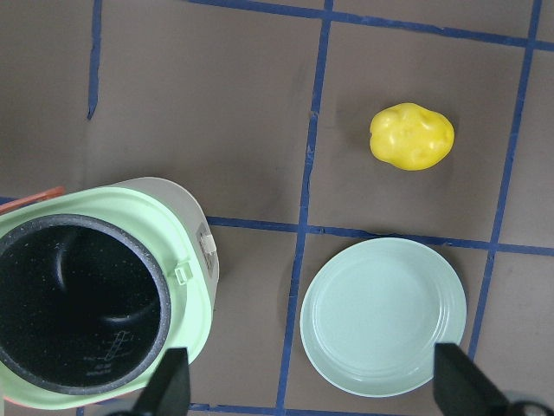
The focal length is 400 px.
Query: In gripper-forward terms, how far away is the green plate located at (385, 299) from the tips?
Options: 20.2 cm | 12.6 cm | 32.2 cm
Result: 32.2 cm
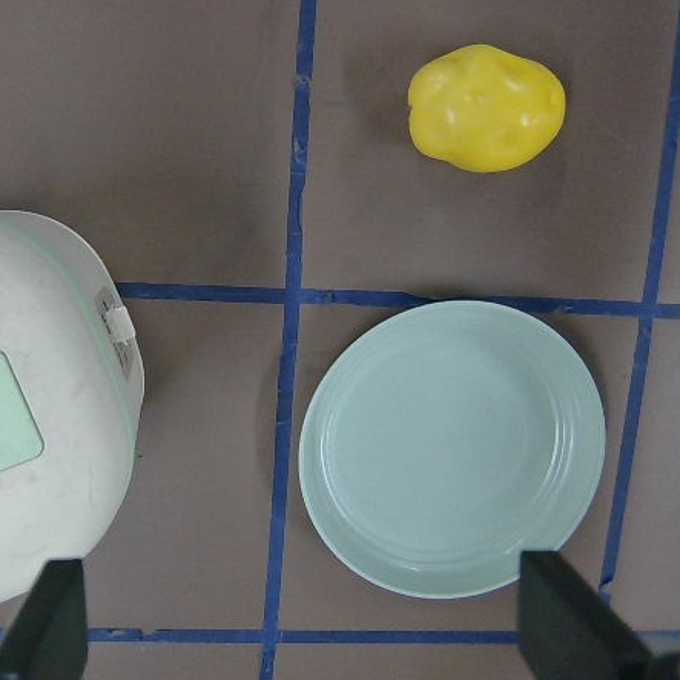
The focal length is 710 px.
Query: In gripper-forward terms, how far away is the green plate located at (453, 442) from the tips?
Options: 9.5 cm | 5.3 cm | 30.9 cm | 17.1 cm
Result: 30.9 cm
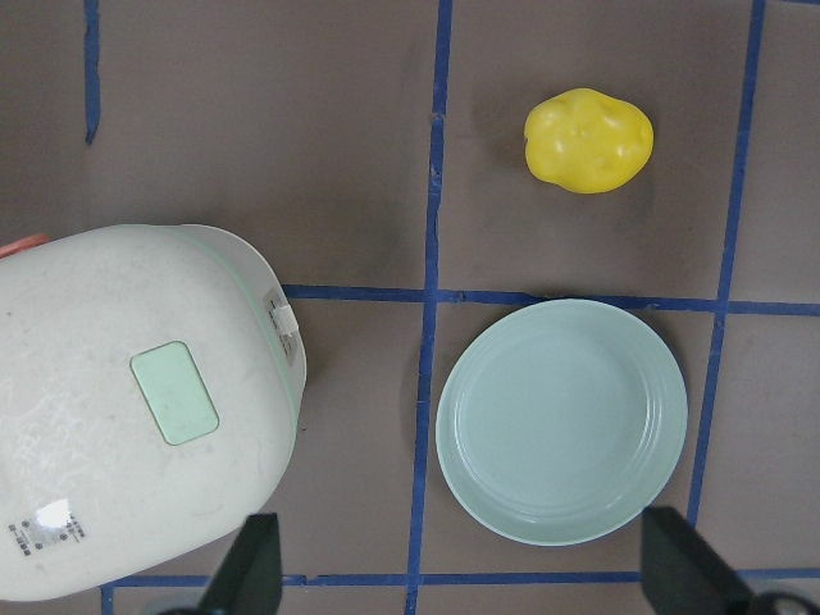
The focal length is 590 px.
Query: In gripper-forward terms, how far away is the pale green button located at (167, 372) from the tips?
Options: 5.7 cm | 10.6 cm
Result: 10.6 cm
